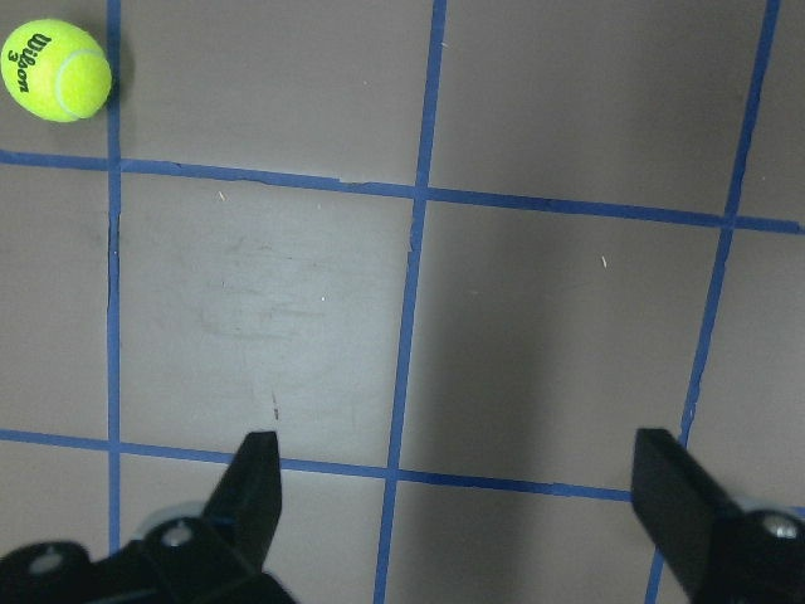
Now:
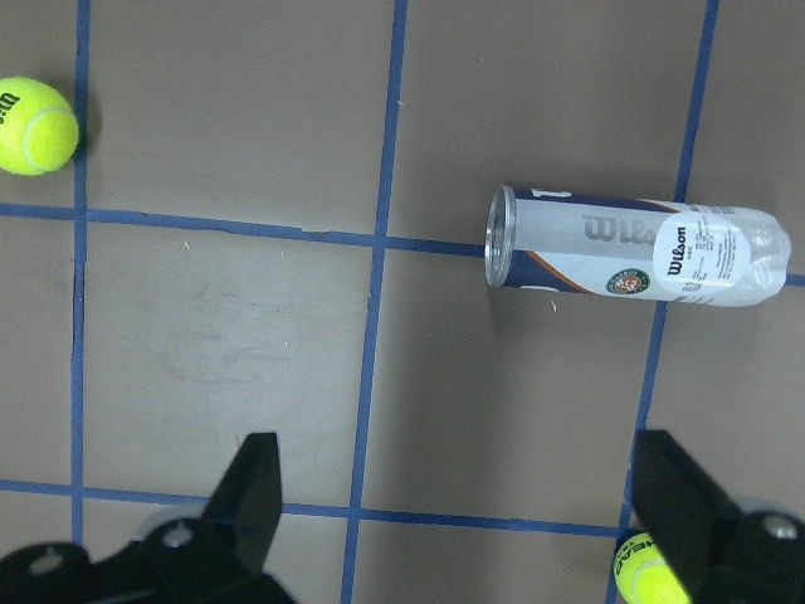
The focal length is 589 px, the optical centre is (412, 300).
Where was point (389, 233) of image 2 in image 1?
[430, 184]
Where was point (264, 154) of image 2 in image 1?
[301, 99]
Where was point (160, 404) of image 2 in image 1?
[196, 360]
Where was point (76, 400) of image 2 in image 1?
[112, 355]
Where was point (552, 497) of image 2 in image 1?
[597, 462]
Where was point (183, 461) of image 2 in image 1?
[219, 418]
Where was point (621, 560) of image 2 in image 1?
hidden
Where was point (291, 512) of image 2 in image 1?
[327, 472]
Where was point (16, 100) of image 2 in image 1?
[48, 40]
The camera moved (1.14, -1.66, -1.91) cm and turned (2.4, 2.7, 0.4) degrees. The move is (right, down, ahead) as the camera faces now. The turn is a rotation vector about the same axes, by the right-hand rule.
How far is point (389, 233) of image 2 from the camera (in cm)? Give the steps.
Match in image 1: (430, 184)
Lens distortion: small
Without the rotation = (430, 184) rotated by (-2.4, -2.7, -0.4) degrees = (401, 209)
Parallax in y = 209 - 233 = -24 px
Pixels from centre = 209 - 300 = -91 px
Depth = (focal length * move down - pixels from centre * move ahead) / parallax = (589 * (-1.66) - (-91) * (-1.91)) / (-24) = (-977.74 - 173.81) / (-24) = -1151.55 / (-24) = 48.0 cm
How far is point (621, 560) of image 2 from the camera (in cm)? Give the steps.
Match in image 1: hidden, so can't triangulate
Depth by eye ~ 50.7 cm
